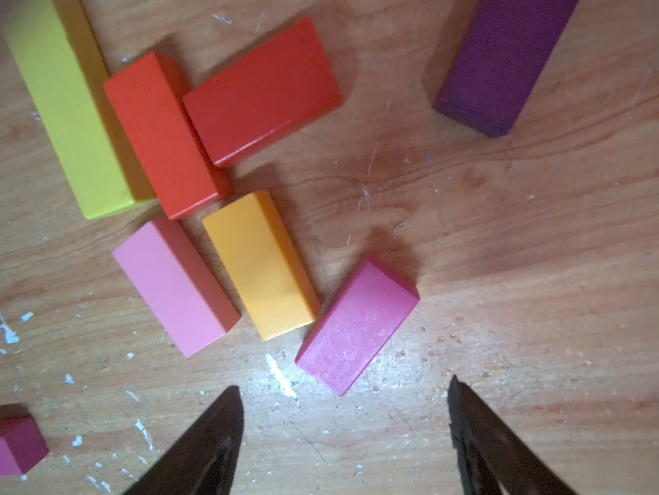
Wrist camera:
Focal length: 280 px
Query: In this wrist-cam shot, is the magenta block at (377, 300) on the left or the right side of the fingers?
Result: Pretty sure it's right.
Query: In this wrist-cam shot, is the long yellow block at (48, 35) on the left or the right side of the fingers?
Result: Pretty sure it's left.
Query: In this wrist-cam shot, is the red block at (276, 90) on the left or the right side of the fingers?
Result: Pretty sure it's left.
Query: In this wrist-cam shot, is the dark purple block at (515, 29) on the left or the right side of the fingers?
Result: Pretty sure it's right.
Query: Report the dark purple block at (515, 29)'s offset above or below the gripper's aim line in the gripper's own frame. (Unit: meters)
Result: Move the gripper 0.106 meters up.
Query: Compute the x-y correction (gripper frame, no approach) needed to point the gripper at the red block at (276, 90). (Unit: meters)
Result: The gripper should go 0.029 meters left and 0.089 meters up.
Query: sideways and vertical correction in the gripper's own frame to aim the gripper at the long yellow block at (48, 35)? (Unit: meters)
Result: You'd move 0.128 meters left and 0.109 meters up.
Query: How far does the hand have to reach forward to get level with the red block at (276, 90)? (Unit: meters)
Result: Roughly 0.061 meters ahead of the tips.
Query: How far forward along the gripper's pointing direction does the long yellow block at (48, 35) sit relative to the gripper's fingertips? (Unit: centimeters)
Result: 7.8 centimeters forward.
